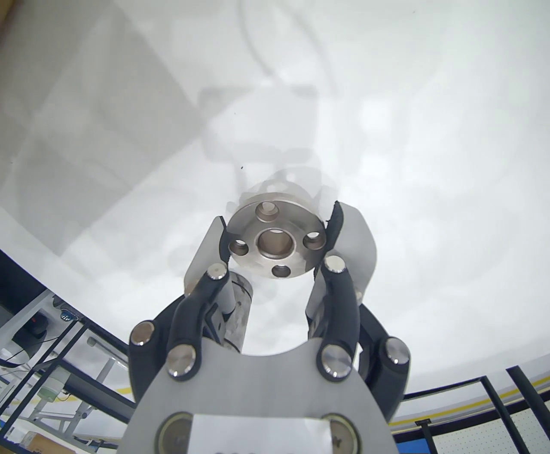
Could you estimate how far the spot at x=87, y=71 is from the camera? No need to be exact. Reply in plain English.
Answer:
The spot at x=87, y=71 appears at a camera distance of 11 centimeters.
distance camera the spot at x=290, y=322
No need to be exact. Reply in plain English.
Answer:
Looking through the camera, the spot at x=290, y=322 is about 21 centimeters away.
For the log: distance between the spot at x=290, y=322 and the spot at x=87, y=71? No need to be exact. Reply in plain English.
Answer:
In the real scene, the spot at x=290, y=322 and the spot at x=87, y=71 are separated by 25 centimeters, point to point.
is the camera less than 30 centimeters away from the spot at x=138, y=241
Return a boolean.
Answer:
True
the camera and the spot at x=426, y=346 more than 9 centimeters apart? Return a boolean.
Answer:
True
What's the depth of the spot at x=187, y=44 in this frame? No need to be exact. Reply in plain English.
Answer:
Relative to the camera, the spot at x=187, y=44 sits at a depth of 10 centimeters.
